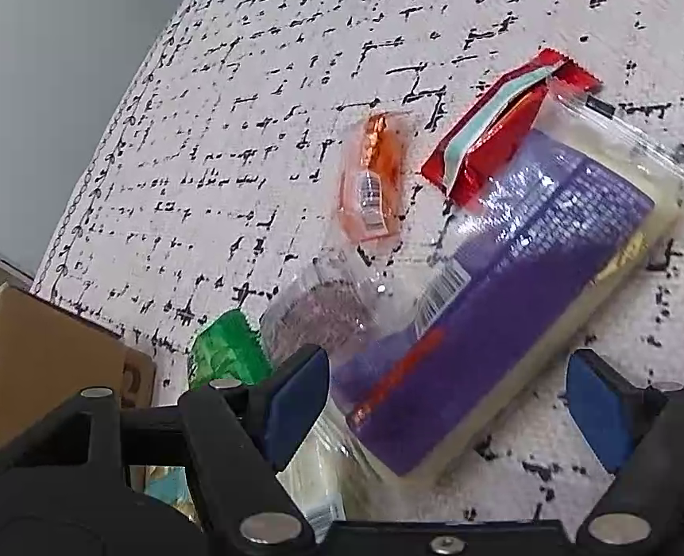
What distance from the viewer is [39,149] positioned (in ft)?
4.258

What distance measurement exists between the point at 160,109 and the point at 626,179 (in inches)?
15.93

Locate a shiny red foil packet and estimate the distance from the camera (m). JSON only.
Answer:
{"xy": [494, 137], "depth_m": 0.197}

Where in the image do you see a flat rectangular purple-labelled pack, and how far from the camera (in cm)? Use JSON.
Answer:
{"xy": [510, 264], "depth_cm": 14.9}

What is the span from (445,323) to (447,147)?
8.2 cm

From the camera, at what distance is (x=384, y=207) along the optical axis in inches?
8.95

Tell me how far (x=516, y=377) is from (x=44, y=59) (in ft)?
4.803

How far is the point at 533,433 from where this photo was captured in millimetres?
157

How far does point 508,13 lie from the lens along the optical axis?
0.790ft

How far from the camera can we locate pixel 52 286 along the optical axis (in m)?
0.457

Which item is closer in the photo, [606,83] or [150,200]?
[606,83]

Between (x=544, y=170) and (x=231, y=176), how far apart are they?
0.726 feet

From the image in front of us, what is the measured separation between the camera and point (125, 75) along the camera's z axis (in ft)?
4.668

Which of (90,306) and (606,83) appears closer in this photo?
(606,83)

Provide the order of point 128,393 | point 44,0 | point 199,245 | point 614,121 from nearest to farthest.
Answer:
point 614,121 → point 128,393 → point 199,245 → point 44,0

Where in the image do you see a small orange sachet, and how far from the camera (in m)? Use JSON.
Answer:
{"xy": [371, 185], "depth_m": 0.229}

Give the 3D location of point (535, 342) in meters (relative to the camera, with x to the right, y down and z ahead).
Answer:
(0.050, 0.017, 0.148)

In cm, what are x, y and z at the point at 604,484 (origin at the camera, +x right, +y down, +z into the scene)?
(6.5, 5.5, 13.6)

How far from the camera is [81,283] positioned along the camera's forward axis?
0.429 metres

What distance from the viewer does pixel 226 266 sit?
30.4 cm
